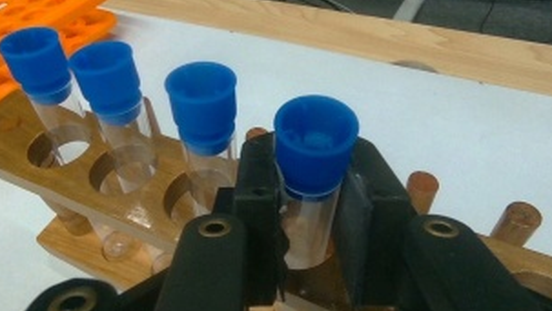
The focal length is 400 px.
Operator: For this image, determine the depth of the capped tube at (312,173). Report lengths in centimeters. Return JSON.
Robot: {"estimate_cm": 7.5}
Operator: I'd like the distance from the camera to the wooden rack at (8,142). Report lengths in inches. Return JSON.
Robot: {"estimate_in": 5.4}
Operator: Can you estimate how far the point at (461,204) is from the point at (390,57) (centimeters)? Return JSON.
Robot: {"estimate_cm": 16.4}
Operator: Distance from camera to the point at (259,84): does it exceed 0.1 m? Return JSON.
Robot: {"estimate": true}
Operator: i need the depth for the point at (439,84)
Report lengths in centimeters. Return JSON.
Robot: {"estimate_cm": 27.5}
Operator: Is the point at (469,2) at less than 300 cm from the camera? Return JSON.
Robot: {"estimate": true}
